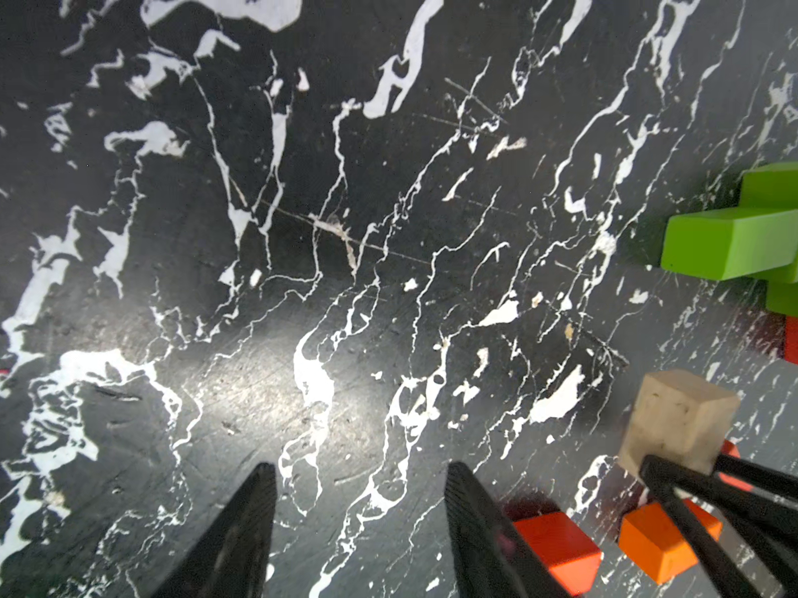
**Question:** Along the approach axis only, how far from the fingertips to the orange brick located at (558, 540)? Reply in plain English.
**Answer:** Along the gripper's pointing direction, the orange brick located at (558, 540) lies ahead of the fingertips by 5.6 cm.

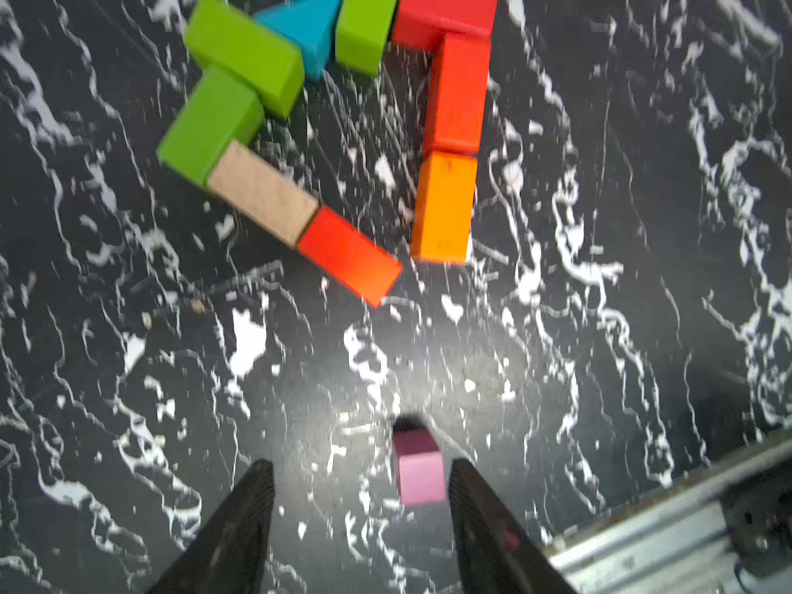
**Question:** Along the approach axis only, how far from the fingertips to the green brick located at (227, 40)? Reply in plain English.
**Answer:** Along the gripper's pointing direction, the green brick located at (227, 40) lies ahead of the fingertips by 16.0 cm.

